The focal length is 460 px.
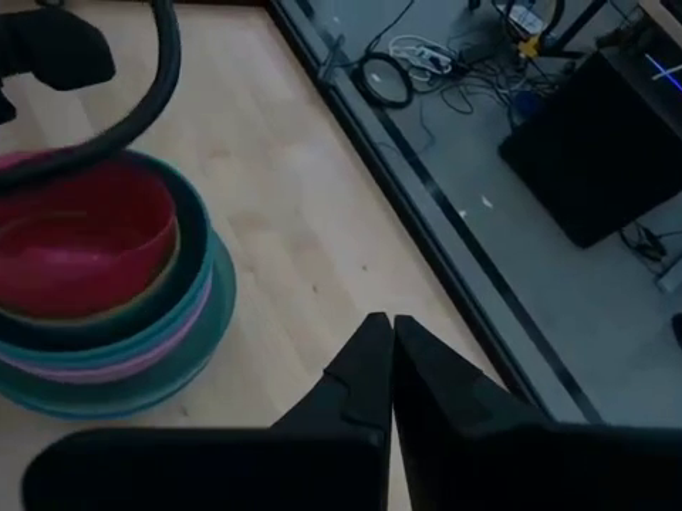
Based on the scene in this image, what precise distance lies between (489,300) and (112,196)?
58.94 inches

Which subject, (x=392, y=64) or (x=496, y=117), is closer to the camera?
(x=392, y=64)

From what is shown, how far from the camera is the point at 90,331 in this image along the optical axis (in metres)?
0.26

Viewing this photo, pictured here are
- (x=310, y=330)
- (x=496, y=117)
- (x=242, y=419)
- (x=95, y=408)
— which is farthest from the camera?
(x=496, y=117)

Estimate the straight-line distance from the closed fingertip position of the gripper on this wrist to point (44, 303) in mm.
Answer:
220

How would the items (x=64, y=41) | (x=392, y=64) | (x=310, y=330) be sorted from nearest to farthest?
(x=64, y=41) < (x=310, y=330) < (x=392, y=64)

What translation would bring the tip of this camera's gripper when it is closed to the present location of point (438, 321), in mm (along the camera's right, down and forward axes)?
(102, 57, 424)

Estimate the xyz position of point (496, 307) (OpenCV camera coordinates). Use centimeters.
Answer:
(54.6, 18.2, 162.3)

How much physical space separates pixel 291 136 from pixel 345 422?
21.55 inches

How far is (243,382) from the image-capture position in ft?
1.33

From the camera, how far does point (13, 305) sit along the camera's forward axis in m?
0.25

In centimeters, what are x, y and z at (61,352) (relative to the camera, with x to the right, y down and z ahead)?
(-15.5, 5.4, 25.5)

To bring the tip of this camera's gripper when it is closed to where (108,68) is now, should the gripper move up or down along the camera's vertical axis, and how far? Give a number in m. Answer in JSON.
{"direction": "up", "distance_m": 0.119}

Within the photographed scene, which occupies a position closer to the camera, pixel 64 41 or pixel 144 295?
pixel 64 41

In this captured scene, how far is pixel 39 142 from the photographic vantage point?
1.422ft

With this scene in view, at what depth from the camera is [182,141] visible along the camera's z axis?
0.50 m

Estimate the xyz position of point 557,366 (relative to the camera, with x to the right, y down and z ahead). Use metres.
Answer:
(0.763, 0.393, 1.622)

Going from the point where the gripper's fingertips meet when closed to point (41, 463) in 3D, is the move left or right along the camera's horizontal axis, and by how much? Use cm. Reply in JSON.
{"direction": "left", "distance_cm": 3.4}

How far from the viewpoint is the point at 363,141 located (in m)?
0.61

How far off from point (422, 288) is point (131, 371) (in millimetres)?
343

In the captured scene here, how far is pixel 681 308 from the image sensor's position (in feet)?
6.90

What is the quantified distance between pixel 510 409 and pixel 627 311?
2.23 m

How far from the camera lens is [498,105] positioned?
2.29 m

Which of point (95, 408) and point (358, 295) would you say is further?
point (358, 295)

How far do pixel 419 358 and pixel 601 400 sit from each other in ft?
6.13

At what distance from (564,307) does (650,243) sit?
31.31 inches

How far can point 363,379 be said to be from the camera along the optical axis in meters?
0.07
